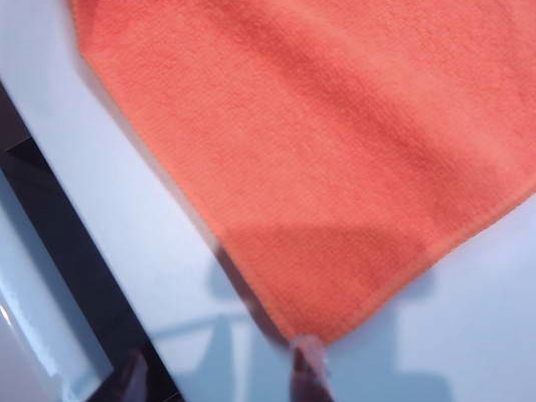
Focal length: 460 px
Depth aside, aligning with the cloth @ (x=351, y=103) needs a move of 0.04 m right and 0.01 m up.
